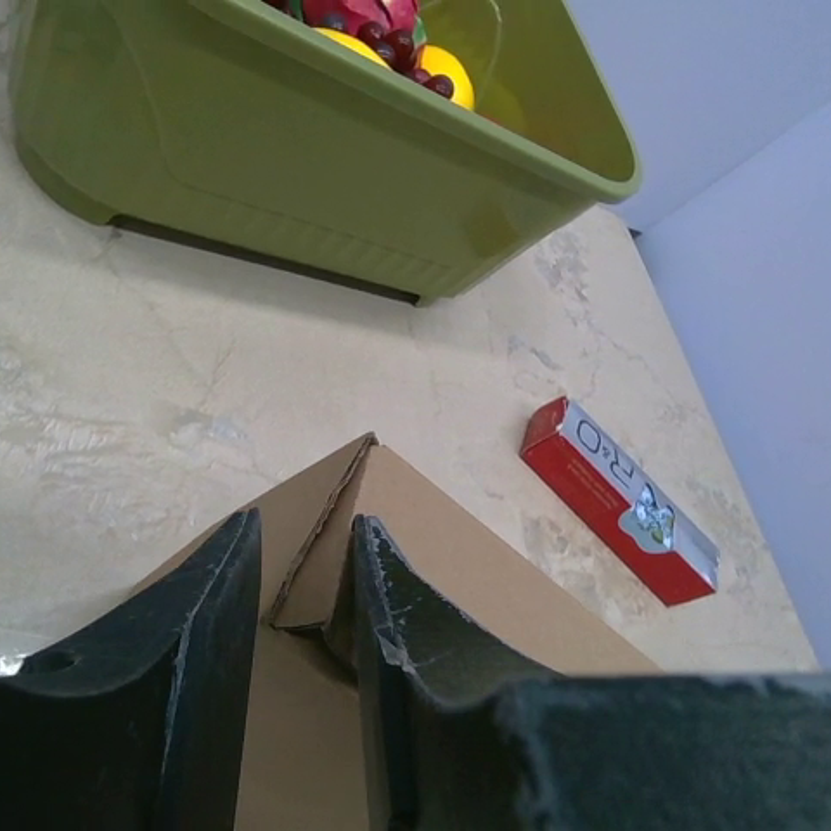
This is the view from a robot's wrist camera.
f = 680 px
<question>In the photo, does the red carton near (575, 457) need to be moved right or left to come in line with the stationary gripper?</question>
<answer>left</answer>
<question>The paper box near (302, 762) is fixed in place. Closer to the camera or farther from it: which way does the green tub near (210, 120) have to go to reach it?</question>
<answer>closer</answer>
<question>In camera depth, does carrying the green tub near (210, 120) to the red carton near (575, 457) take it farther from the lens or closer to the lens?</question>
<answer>farther</answer>
